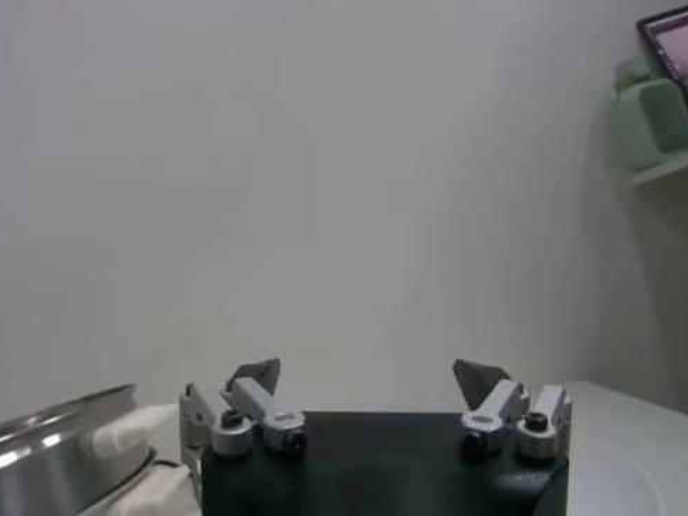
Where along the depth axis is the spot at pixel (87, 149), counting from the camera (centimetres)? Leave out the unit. 63.6
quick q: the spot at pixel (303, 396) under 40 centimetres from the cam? no
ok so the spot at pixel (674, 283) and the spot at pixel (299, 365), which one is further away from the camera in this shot spot at pixel (674, 283)
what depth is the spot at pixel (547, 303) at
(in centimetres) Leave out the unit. 74.1
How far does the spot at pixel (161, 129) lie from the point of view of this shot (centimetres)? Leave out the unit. 65.7
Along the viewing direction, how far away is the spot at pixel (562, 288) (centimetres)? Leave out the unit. 74.7
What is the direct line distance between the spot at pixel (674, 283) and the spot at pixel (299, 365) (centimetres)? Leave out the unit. 65.8
